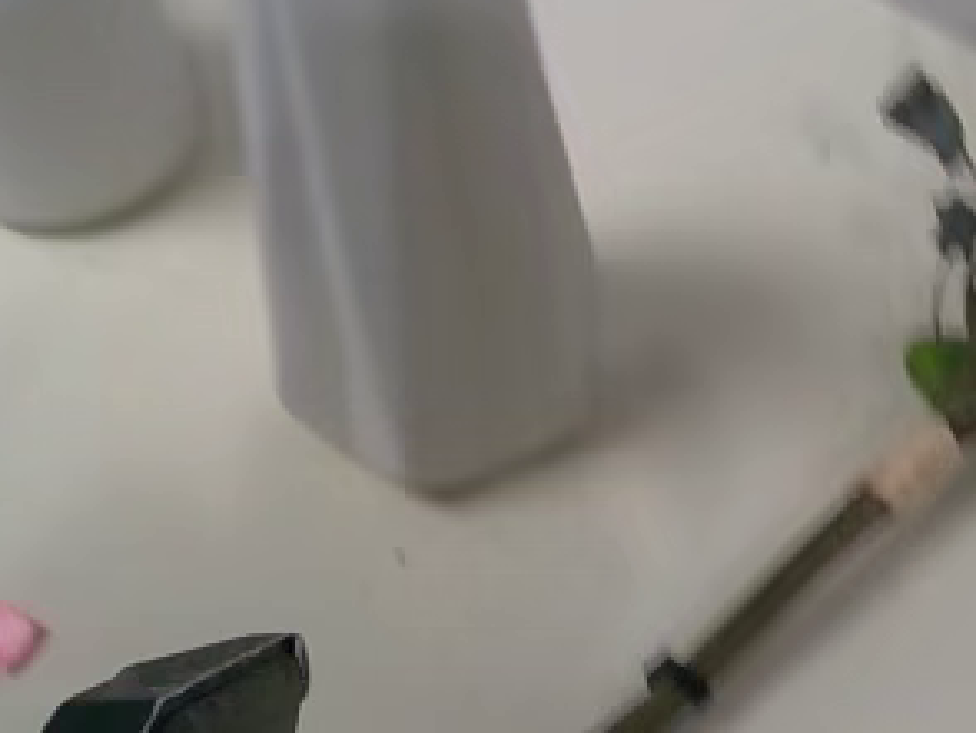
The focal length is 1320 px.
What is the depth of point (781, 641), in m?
0.295
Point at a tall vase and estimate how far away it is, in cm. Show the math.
Position in the image: (429, 263)
Opposite edges: (248, 137), (548, 98)
Size in pixels = sqrt((548 - 248)^2 + (137 - 98)^2) = 303 px
Actual size ≈ 5.9 cm
Depth = focal length * actual size / size in pixels = 1320 * 5.9 / 303 = 25.7 cm
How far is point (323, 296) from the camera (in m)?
0.272
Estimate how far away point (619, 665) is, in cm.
29.1
